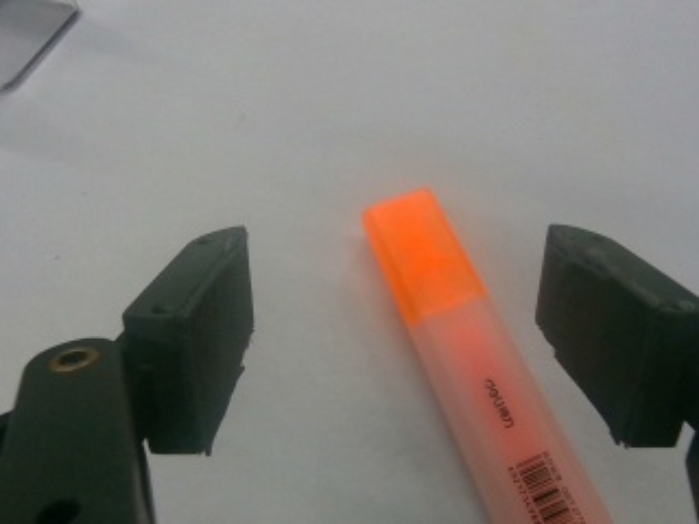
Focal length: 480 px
depth of the frosted barrel at x=505, y=405: 11.7 cm
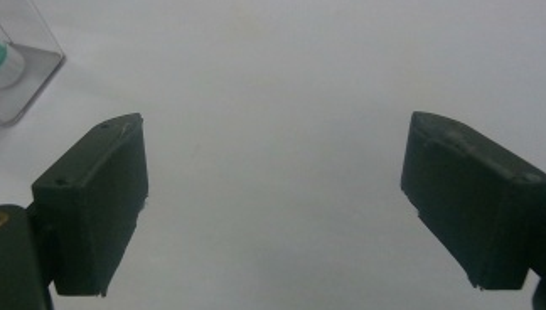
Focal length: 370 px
depth of the spot at pixel x=122, y=59: 21.6 cm
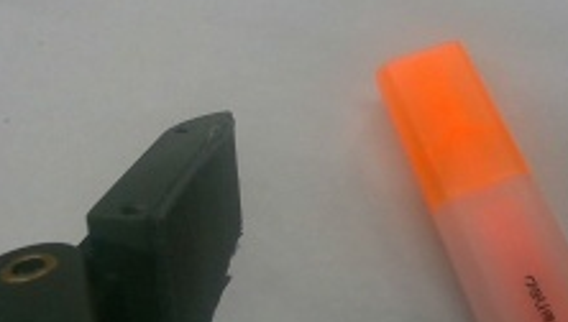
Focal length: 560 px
depth of the spot at pixel x=305, y=11: 16.8 cm
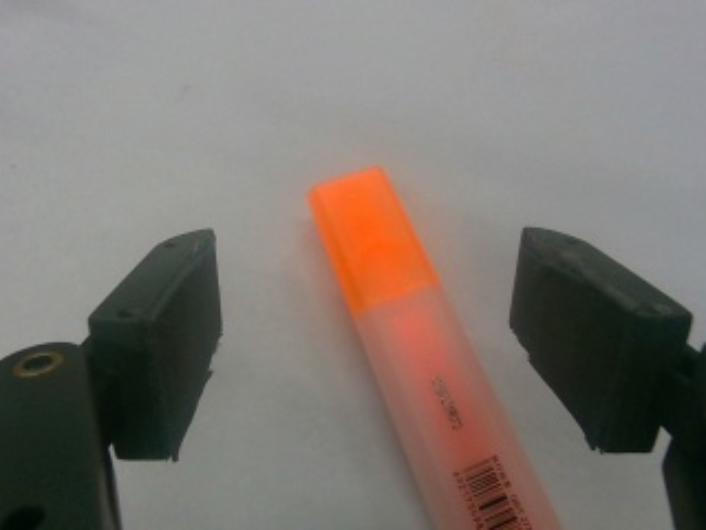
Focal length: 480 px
depth of the orange highlighter at x=396, y=299: 12.1 cm
